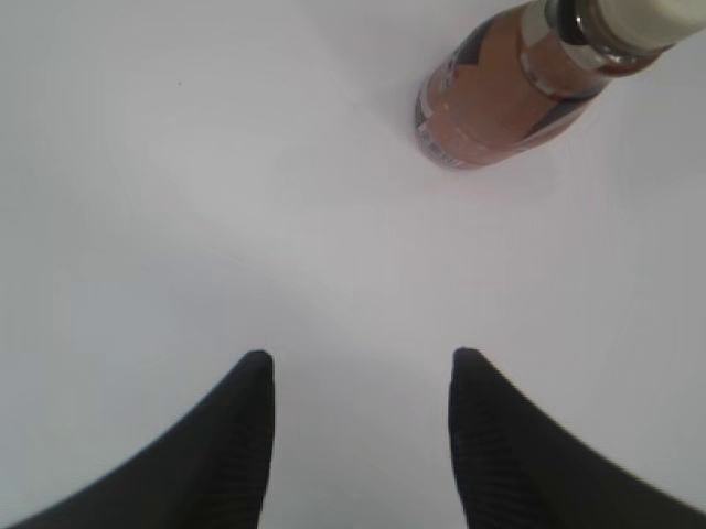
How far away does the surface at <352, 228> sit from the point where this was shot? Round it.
Its depth is about 28 centimeters.

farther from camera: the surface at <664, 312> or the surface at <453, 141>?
The surface at <664, 312> is more distant.

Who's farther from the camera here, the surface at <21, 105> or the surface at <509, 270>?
The surface at <509, 270> is more distant.

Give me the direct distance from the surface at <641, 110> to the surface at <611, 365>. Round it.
That's roughly 15 centimeters.

